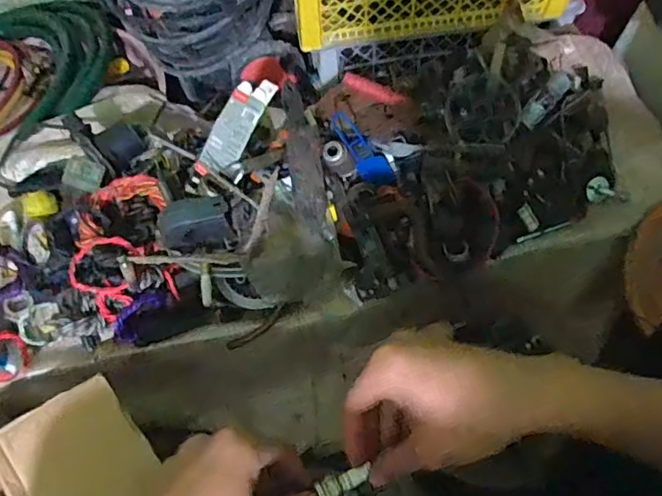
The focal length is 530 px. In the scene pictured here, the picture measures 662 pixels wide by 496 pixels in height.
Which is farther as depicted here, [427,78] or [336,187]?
[427,78]

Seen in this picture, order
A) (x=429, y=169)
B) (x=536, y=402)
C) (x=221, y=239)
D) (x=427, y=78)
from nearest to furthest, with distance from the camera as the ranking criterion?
(x=536, y=402) < (x=221, y=239) < (x=429, y=169) < (x=427, y=78)

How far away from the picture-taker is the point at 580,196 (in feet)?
2.235

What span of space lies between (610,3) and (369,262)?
0.625 metres

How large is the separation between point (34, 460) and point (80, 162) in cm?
33.5

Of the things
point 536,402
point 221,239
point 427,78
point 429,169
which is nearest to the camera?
point 536,402

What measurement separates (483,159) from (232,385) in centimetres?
42.1

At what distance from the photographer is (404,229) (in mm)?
652

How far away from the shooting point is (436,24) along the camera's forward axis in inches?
32.83

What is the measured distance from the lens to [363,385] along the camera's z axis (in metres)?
0.314

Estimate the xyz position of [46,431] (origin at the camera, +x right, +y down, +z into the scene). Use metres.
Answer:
(-0.270, 0.174, 0.517)

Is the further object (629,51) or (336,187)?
(629,51)

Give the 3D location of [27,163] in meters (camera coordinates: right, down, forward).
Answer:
(-0.402, -0.112, 0.724)

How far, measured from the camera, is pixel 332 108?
0.730 metres

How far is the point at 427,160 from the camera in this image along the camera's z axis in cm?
65.9

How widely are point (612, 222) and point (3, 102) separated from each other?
0.931 meters

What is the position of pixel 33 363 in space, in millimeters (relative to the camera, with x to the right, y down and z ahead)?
(-332, 129, 608)

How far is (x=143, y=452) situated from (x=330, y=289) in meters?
0.250

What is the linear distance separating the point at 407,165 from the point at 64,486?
0.501 m

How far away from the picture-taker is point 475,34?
869mm

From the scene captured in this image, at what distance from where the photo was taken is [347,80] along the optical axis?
678mm

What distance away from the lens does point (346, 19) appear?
792mm
